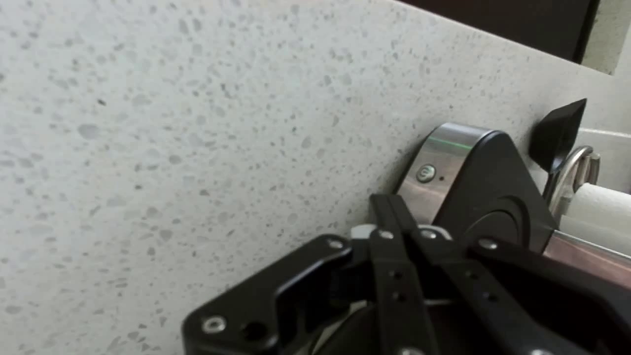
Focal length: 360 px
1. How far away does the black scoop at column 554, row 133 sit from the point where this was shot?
Approximately 27.9 cm.
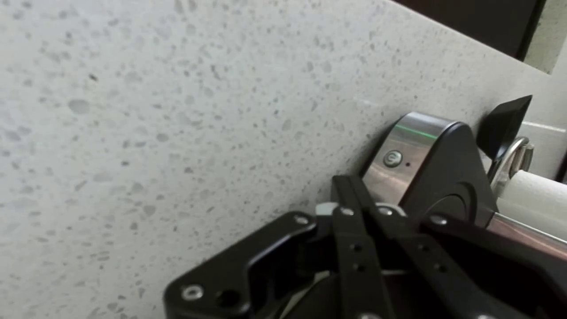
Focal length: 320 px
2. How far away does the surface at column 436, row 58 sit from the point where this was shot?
Approximately 20.7 cm.
